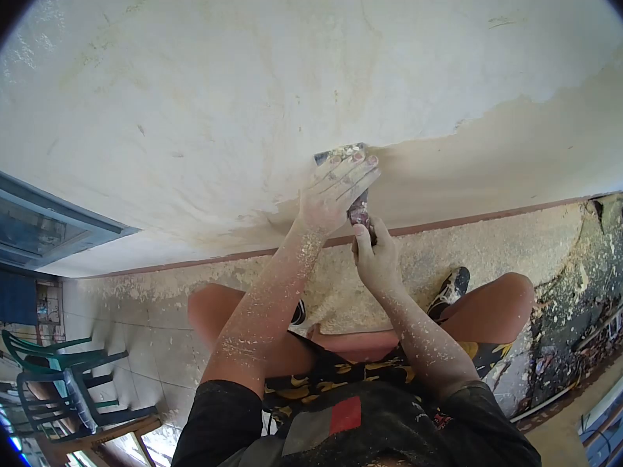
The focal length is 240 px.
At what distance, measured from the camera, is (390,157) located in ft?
1.036

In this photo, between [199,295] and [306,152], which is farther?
[199,295]

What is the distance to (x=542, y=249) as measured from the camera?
2.111 feet

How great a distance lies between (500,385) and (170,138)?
46.68 inches

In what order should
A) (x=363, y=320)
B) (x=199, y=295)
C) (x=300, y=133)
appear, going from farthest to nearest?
(x=363, y=320) → (x=199, y=295) → (x=300, y=133)

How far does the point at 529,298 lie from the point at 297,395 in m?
0.474

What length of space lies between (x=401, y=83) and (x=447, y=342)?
0.346 m

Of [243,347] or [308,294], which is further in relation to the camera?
[308,294]

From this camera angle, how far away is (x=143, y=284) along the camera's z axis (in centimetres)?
102.5

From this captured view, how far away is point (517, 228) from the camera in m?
0.695

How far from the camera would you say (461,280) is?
0.685 m

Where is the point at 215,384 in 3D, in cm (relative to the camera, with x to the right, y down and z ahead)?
(-11.3, 17.3, 22.1)

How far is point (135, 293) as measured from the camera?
1020 millimetres

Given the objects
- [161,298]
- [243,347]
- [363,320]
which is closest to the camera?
[243,347]

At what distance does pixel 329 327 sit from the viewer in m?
0.798

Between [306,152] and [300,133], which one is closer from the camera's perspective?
[300,133]

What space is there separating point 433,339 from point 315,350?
0.260m

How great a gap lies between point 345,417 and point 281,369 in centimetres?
20.1

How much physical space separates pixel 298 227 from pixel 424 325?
24.0 cm

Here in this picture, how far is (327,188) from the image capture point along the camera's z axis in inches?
11.60

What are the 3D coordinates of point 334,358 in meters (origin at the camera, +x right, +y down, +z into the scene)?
(0.047, 0.269, 0.466)

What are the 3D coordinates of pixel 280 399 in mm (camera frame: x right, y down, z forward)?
(-64, 328, 392)

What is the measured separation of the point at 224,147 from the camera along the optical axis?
251 millimetres
